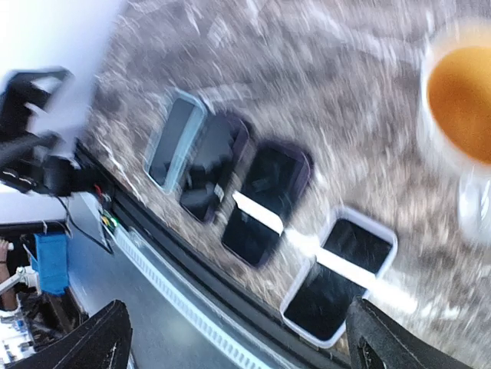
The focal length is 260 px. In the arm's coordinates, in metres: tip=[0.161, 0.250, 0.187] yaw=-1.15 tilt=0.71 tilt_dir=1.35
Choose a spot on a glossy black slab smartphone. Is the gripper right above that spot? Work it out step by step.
Glossy black slab smartphone: pixel (224, 138)
Spot straight below the gripper: (346, 229)
Gap right in the picture ≈ -0.160 m
Gap up in the picture ≈ 0.101 m
Picture right, in the arm's axes = (cos(yaw), sin(yaw)) = (cos(-1.15), sin(-1.15)) = (0.408, -0.913)
Picture up, in the arm's axes = (-sin(yaw), cos(yaw)) = (0.913, 0.408)
Move = gap right × picture right + gap up × picture up = -0.160 × (0.408, -0.913) + 0.101 × (0.913, 0.408) = (0.027, 0.187) m
New position = tip + move = (0.161, 0.250) + (0.027, 0.187) = (0.188, 0.437) m
Length of the move = √(0.027² + 0.187²) = 0.189 m
Lined up (within 0.02 m)? 0.189 ≥ 0.02, so no
